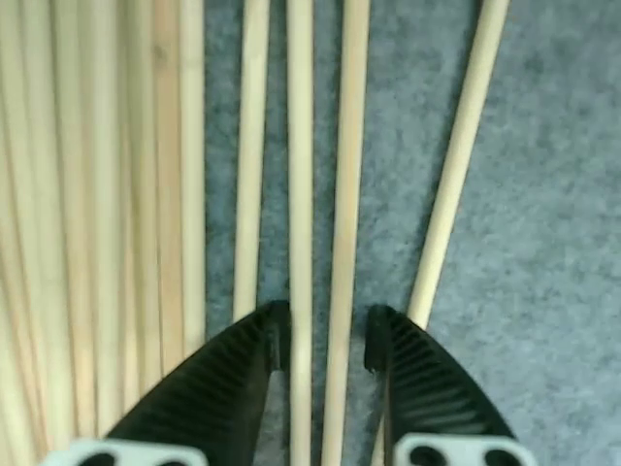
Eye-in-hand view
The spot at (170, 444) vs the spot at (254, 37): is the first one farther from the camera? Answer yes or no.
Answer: No
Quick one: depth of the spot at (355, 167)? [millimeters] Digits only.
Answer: 116
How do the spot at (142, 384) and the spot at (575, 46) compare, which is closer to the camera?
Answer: spot at (575, 46)
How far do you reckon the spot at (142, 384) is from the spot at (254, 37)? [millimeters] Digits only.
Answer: 108
